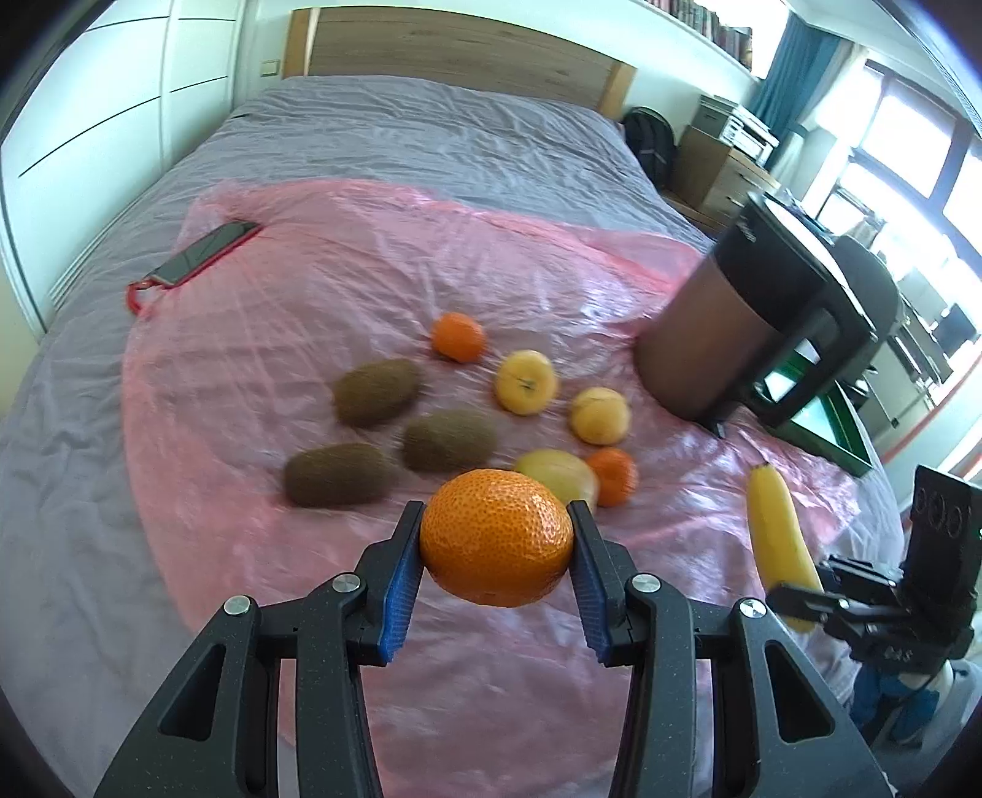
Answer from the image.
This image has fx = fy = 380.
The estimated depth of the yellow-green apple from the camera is 9 in.
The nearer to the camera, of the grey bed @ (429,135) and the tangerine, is the tangerine.
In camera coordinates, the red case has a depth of 13 in.
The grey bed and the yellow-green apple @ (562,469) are 37 in apart.
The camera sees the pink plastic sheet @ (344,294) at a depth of 13 in.
